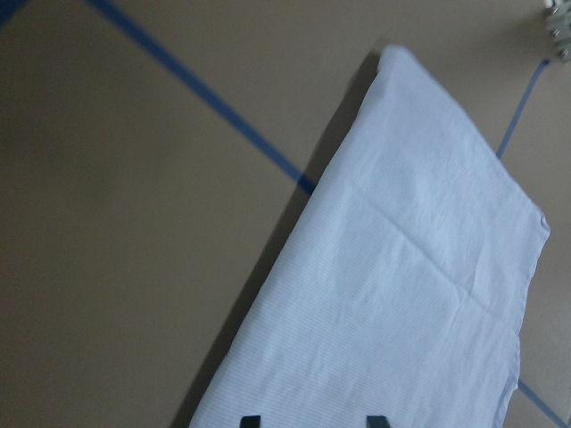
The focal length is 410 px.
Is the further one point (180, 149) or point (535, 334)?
point (535, 334)

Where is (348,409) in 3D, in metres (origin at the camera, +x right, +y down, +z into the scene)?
(0.053, 0.163, 0.350)

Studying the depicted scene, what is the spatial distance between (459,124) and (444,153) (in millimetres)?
32

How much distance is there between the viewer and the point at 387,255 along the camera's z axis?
0.36 metres

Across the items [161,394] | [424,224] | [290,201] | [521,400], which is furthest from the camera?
[521,400]

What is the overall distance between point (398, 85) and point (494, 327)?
0.30 meters

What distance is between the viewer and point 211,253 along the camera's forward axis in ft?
0.91

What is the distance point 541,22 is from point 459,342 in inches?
15.42

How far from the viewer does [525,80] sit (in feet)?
1.59

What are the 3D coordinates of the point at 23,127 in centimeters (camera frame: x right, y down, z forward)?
(-13.7, -4.6, 21.7)

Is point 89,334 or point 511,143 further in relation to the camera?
point 511,143

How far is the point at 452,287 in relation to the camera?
16.51 inches

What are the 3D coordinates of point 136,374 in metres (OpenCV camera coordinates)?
(-0.091, 0.097, 0.254)

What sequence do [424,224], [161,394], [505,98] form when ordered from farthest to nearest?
[505,98] → [424,224] → [161,394]

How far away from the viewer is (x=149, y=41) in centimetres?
25.0

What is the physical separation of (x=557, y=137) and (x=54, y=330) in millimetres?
585

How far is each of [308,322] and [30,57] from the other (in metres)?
0.25

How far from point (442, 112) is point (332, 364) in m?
0.24

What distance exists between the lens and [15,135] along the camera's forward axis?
21.5cm

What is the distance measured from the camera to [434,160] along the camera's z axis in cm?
39.1

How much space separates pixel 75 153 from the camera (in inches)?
9.08

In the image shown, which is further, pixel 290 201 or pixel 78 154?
pixel 290 201

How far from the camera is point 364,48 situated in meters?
0.35
